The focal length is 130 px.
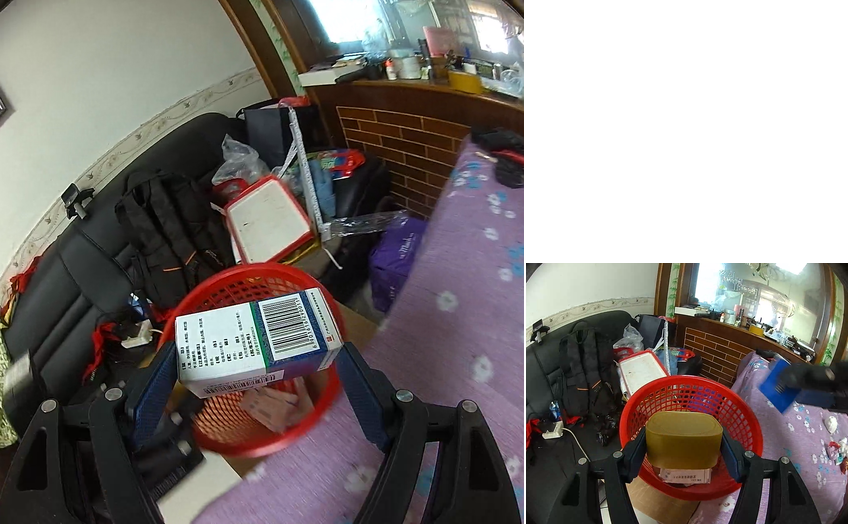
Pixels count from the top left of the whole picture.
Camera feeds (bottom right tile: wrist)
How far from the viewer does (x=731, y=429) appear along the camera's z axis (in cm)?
23.2

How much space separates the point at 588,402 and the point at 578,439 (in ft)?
0.638

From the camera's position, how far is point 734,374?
3.086 ft

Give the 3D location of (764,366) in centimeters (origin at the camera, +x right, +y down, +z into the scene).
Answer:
(33.5, -11.9, 47.4)

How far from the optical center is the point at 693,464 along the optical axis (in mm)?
90

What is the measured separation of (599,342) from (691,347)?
75.6 cm

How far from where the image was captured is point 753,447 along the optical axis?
0.163 metres

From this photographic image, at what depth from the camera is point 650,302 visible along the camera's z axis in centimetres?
117.7

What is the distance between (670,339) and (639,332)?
29.3 cm

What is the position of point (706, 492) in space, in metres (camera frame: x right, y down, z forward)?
(0.021, 0.101, 0.102)

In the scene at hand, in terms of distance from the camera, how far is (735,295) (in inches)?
30.79

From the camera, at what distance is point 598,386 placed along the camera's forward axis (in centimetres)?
49.8

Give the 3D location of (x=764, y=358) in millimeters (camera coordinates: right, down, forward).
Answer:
(385, -175, 539)

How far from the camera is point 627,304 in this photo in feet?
3.137

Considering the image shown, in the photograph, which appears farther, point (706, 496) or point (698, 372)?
point (698, 372)

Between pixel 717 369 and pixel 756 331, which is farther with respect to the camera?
pixel 717 369

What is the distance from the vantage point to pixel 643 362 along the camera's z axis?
69.4 cm

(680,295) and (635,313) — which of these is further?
(635,313)

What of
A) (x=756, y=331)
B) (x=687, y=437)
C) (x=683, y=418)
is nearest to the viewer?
(x=687, y=437)

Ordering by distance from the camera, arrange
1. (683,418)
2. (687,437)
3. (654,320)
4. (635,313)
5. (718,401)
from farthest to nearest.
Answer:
(635,313) → (654,320) → (718,401) → (683,418) → (687,437)

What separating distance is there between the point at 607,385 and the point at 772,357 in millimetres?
820

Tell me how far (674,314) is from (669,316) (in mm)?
224

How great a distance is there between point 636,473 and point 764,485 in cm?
18.0
